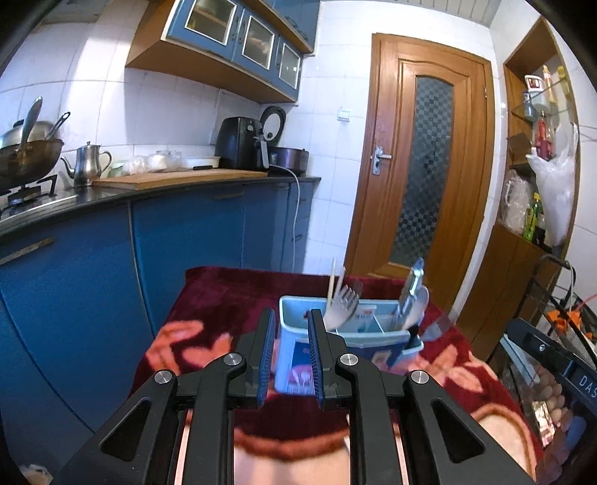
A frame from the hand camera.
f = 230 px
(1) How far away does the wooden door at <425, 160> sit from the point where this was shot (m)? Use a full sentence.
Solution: The range from the camera to the wooden door at <425, 160> is 1.145 metres.
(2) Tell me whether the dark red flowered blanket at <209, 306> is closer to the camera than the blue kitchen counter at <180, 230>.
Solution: yes
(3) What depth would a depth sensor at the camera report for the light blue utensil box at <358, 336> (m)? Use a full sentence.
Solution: In this image, the depth of the light blue utensil box at <358, 336> is roughly 0.215 metres.
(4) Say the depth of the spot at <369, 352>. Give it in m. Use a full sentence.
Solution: Relative to the camera, the spot at <369, 352> sits at a depth of 0.211 metres.
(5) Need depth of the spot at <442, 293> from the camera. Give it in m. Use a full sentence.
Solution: Along the camera's viewing axis, the spot at <442, 293> is 1.324 metres out.
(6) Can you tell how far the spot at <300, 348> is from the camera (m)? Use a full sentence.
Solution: The distance from the camera to the spot at <300, 348> is 0.212 metres.
